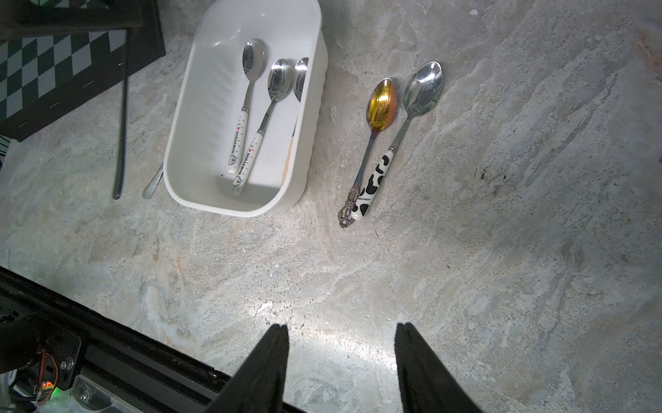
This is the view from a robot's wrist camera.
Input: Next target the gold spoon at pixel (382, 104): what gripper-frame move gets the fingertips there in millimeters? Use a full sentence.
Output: For the tool tip to get to the gold spoon at pixel (382, 104), move it 51 mm right, 66 mm up and 211 mm forward.
